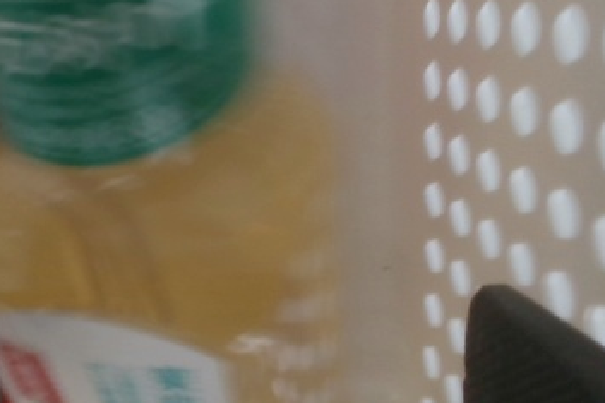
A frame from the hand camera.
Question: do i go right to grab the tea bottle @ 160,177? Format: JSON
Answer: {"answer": false}

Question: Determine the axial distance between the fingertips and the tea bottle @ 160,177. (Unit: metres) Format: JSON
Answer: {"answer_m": 0.074}

